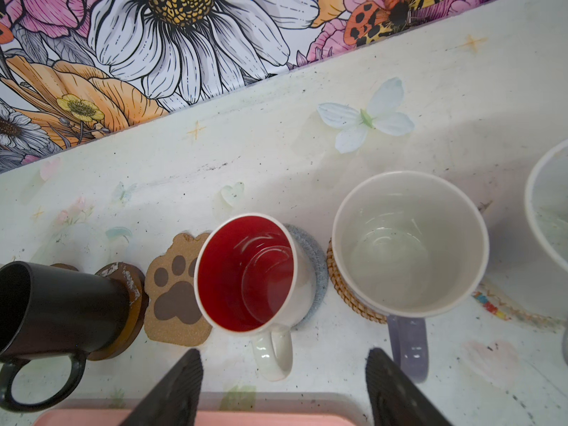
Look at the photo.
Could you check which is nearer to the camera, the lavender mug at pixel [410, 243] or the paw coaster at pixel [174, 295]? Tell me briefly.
That would be the lavender mug.
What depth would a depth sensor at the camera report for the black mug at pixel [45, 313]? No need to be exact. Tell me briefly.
I'd estimate 8 inches.
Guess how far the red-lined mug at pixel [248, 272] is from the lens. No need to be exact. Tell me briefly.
About 10 inches from the camera.
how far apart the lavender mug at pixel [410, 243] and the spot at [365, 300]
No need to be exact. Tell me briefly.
They're about 4 inches apart.
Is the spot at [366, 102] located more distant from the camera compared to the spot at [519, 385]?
yes
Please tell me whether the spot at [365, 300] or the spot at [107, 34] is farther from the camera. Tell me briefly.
The spot at [107, 34], by depth.
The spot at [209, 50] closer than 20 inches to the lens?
yes
